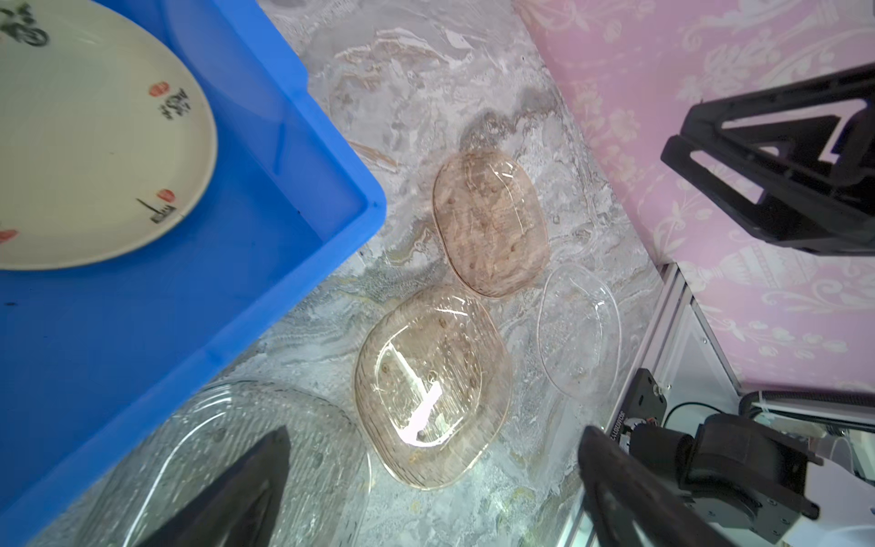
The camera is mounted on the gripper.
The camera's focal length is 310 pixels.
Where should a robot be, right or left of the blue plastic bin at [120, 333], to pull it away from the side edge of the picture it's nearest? right
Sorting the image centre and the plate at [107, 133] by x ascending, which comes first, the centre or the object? the object
